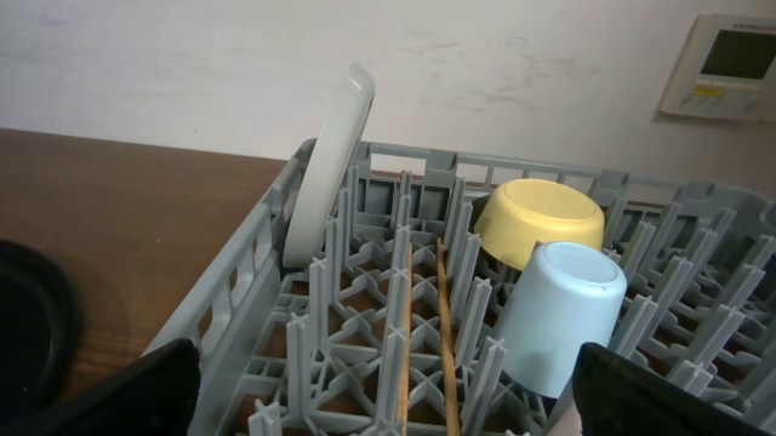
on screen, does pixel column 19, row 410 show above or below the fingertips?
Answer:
Below.
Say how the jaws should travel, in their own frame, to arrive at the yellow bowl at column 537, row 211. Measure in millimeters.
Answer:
129 right, 63 down, 235 forward
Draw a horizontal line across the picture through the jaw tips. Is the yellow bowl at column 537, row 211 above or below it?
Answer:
Above.
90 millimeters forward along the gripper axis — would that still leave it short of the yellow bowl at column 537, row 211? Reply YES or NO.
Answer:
YES.
